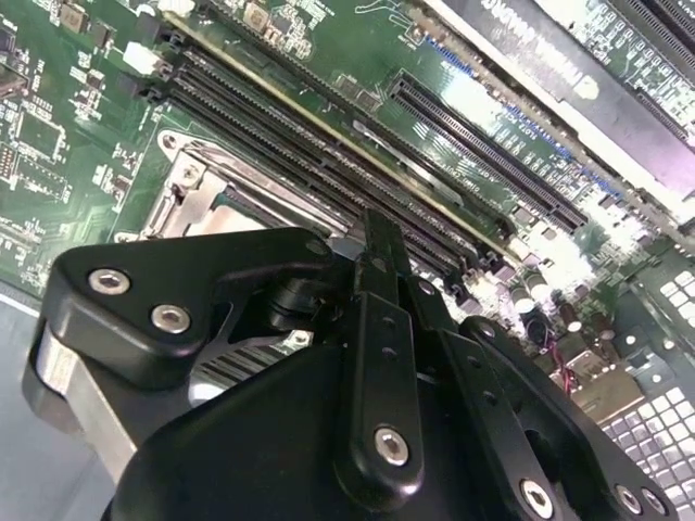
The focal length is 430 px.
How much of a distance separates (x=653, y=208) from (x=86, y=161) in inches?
7.76

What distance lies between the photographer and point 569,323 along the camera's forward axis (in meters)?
0.189

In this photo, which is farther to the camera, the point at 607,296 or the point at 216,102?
the point at 607,296

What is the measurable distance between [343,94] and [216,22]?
0.158 ft

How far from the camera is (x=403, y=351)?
0.281ft

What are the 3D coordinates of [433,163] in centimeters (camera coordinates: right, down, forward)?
(3.4, -3.7, 16.6)

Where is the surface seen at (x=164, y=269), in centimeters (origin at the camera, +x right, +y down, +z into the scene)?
(-3.4, 0.2, 8.0)

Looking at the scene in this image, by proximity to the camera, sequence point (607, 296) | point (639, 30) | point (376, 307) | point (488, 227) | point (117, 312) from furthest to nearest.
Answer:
point (607, 296) → point (488, 227) → point (639, 30) → point (376, 307) → point (117, 312)

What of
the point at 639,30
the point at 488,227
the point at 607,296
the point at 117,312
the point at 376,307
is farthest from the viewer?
the point at 607,296

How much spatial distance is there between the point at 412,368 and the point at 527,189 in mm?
106

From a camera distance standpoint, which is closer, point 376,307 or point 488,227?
point 376,307

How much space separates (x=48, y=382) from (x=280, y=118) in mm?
115

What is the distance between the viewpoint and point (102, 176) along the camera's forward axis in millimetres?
180

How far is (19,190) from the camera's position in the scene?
0.613 feet

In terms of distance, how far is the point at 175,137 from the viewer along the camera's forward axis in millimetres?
168

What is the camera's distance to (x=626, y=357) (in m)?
0.187

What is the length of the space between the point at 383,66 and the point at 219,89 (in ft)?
0.195

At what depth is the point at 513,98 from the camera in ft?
0.276

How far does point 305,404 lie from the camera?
72mm

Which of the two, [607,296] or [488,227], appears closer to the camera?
[488,227]

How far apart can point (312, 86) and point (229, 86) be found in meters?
0.030

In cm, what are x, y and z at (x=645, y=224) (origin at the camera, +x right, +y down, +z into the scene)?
(12.2, -1.4, 17.3)

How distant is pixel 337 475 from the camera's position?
0.062 metres
